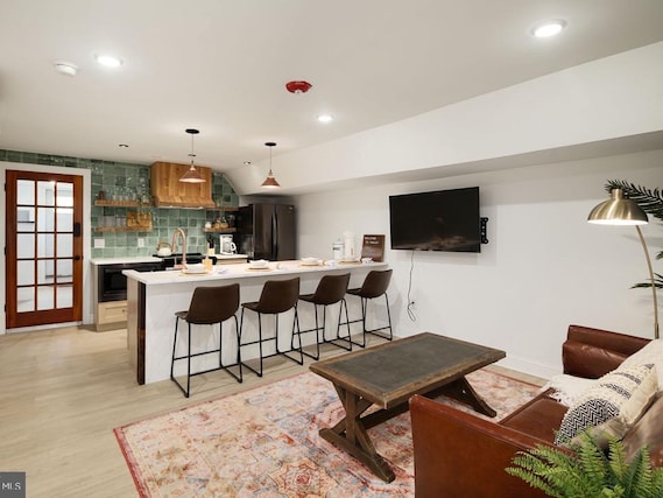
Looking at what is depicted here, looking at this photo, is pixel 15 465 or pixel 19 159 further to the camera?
pixel 19 159

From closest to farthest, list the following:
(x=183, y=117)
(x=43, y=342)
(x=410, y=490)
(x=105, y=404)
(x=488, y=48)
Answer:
(x=410, y=490) < (x=488, y=48) < (x=105, y=404) < (x=183, y=117) < (x=43, y=342)

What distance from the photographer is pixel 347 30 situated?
2.16 meters

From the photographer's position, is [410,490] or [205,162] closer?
[410,490]

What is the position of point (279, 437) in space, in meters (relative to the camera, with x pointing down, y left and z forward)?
(1.25, 0.35, 2.48)

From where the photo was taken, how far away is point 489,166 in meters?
3.69

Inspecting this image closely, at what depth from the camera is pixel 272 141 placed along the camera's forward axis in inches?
184

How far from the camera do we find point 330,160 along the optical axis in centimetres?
481

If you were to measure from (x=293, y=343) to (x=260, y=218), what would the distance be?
2.68 metres

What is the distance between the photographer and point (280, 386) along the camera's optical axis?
3.28 meters

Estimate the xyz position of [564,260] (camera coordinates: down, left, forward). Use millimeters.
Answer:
(106, -2119, 3506)

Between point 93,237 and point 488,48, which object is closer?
point 488,48

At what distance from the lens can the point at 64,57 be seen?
2385mm

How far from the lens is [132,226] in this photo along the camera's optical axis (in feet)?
18.9

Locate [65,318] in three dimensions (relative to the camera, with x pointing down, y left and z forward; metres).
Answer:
(1.02, 3.87, 5.34)

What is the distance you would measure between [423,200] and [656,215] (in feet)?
7.07

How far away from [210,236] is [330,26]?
17.2 feet

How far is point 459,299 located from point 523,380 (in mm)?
1074

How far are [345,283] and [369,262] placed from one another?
0.87 m

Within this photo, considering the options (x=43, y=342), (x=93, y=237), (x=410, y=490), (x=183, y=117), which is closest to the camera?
(x=410, y=490)

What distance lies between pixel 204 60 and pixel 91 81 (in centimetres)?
98

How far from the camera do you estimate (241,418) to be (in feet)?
8.93

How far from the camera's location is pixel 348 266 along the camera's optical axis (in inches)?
185
